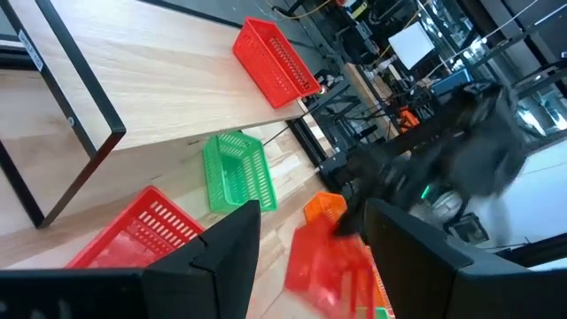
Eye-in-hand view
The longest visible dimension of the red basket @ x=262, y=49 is 14.1 centimetres.
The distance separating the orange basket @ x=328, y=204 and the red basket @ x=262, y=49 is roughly 37.1 centimetres.
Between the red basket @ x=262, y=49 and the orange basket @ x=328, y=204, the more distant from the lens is the orange basket.
